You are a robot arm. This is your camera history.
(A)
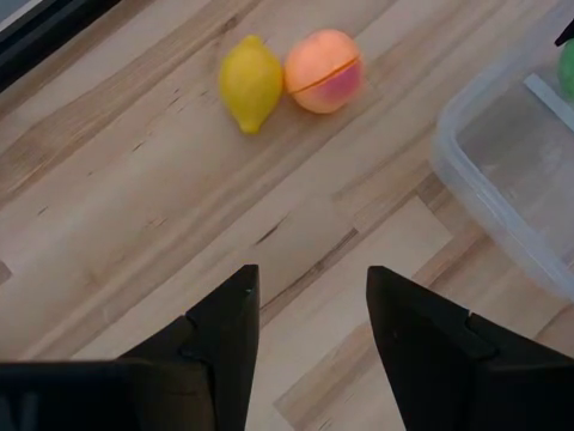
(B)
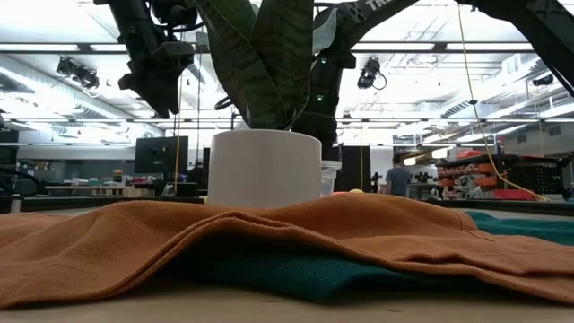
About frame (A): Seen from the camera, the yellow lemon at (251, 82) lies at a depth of twenty-five centimetres.
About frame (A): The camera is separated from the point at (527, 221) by twenty-nine centimetres.
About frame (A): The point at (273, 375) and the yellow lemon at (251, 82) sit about twenty centimetres from each other.
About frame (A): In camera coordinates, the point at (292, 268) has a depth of twenty-seven centimetres.
